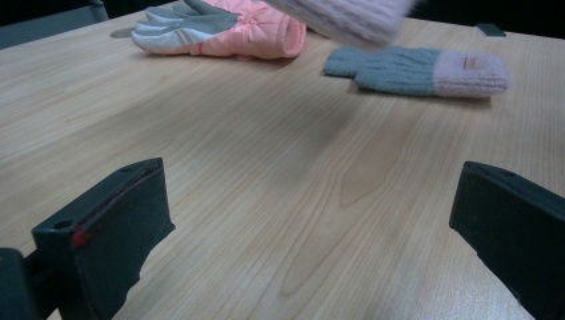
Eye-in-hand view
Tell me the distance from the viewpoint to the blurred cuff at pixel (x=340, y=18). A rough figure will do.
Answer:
0.13 m
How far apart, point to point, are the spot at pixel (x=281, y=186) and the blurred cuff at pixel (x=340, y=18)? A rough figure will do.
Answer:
0.10 m
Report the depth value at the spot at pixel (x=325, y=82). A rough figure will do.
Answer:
0.28 m
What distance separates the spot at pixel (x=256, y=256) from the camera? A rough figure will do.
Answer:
0.14 m
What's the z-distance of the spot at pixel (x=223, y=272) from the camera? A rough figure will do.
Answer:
0.13 m
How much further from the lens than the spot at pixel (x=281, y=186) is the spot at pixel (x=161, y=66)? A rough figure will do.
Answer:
0.14 m
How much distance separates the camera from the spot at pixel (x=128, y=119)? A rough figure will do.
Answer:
0.24 m
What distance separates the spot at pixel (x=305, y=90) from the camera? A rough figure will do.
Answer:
0.26 m
